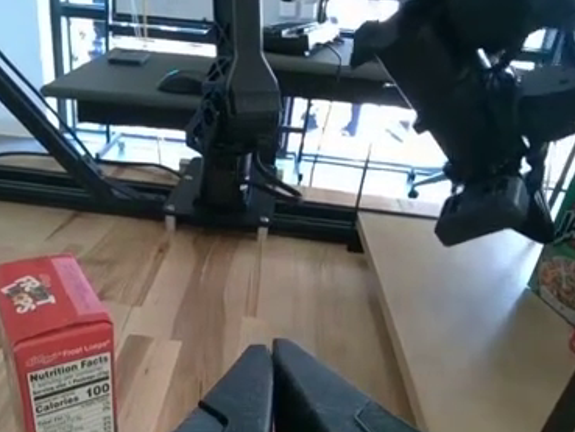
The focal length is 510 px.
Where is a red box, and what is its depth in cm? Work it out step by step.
Location: (55, 325)
Edge pixels: (8, 367), (113, 348)
Size in pixels = sqrt((113 - 8)^2 + (367 - 348)^2) = 107 px
Physical size: about 4.4 cm
Distance from the camera = focal length * physical size / size in pixels = 510 * 4.4 / 107 = 21.0 cm
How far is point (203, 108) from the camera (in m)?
0.536
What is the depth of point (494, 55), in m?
0.327
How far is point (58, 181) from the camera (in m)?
0.636
